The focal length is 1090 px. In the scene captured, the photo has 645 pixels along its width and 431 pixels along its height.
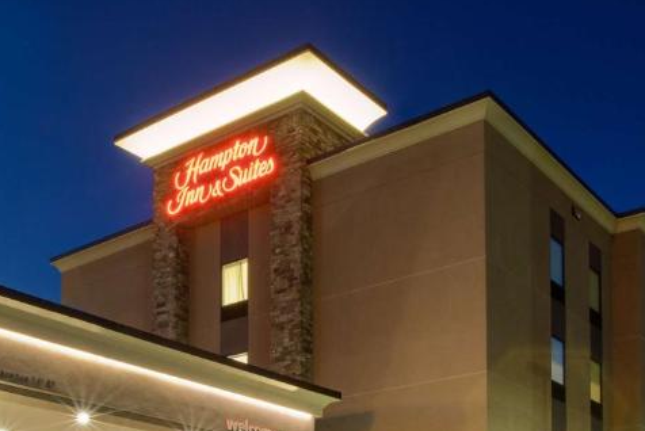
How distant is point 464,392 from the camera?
34798 millimetres

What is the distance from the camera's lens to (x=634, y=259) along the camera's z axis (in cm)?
4586

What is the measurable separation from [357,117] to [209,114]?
5.80 m

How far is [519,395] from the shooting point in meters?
36.5

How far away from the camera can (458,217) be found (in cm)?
3613

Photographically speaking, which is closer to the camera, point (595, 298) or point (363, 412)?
point (363, 412)

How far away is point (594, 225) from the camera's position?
4486 centimetres

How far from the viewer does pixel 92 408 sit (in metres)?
27.3

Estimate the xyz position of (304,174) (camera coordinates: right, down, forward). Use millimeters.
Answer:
(-696, -1518, 40460)

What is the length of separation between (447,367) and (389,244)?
197 inches

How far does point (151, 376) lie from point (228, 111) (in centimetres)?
1553

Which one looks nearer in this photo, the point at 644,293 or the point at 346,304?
the point at 346,304

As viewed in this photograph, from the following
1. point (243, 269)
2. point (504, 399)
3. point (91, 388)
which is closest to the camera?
point (91, 388)

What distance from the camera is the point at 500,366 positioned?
3534 centimetres

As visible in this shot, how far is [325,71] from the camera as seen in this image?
40.2m

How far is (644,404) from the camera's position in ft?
146

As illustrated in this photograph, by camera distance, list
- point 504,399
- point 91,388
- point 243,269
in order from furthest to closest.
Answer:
point 243,269
point 504,399
point 91,388

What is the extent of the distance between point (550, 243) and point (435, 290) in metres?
6.34

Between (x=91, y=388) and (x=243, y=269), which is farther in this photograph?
(x=243, y=269)

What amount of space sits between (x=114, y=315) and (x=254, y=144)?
36.2 feet

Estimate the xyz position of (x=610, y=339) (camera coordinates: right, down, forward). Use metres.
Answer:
(11.66, 5.06, 45.29)

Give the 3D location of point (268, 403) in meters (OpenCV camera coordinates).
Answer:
(-1.64, 5.74, 33.17)

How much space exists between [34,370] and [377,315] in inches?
593
